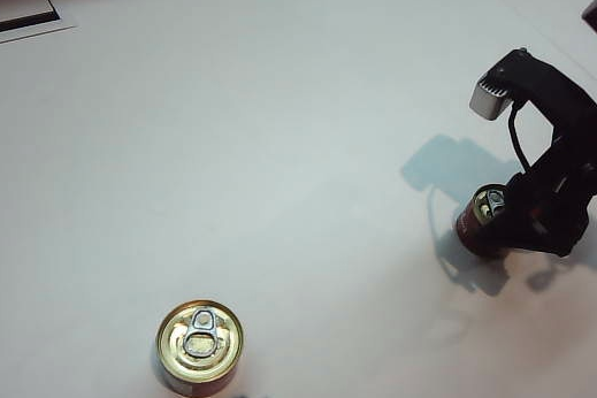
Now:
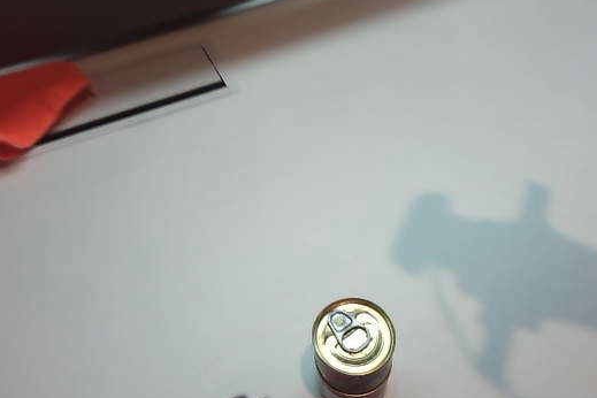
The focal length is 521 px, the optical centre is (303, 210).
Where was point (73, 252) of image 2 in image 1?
out of view
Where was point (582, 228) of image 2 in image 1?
[437, 206]
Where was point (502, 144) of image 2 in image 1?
[367, 115]
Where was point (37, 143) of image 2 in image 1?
out of view
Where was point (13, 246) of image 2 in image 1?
out of view
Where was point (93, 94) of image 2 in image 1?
out of view
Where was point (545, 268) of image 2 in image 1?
[402, 247]
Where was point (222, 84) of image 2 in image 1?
[55, 16]
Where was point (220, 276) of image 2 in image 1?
[44, 256]
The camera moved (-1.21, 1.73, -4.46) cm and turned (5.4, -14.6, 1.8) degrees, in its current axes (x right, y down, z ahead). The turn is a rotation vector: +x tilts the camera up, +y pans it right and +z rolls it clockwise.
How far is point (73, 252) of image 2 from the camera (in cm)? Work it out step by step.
In image 1: out of view, so can't triangulate
Estimated depth ≈ 48.4 cm
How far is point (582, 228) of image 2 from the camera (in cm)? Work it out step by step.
In image 1: (437, 206)
Lens distortion: small
Without the rotation = (437, 206) rotated by (-5.4, 14.6, -1.8) degrees = (594, 251)
Shift in y = 251 − 228 = 23 px
Pixels from centre = 251 − 210 = 41 px
Depth = (focal length × move down − pixels from centre × move ahead) / shift = (521 × 1.73 − 41 × (-4.46)) / 23 = (901.33 − (-182.86)) / 23 = 1084.19 / 23 = 47.1 cm
